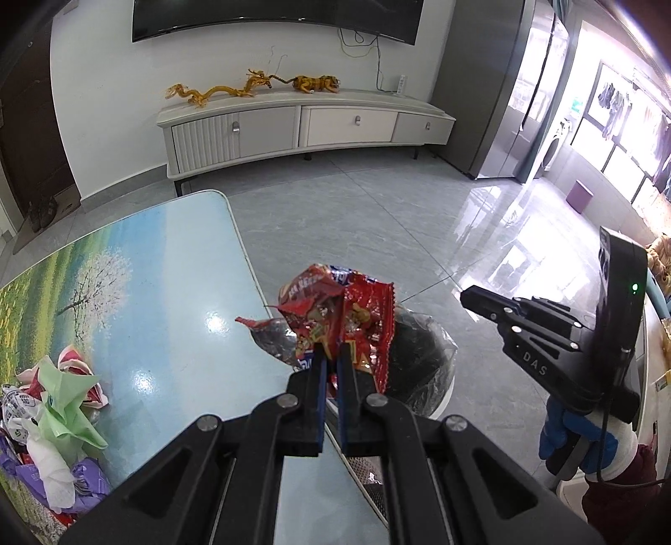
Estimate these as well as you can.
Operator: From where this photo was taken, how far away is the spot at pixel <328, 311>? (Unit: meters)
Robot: ~0.125 meters
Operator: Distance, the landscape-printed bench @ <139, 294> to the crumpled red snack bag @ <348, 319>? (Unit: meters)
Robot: ~0.216 meters
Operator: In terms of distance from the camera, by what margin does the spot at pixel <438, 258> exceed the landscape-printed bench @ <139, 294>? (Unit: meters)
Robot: ~0.788 meters
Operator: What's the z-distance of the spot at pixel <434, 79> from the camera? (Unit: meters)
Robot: ~1.386 meters
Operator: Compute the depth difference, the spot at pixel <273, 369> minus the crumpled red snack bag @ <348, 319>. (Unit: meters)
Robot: ~0.056 meters
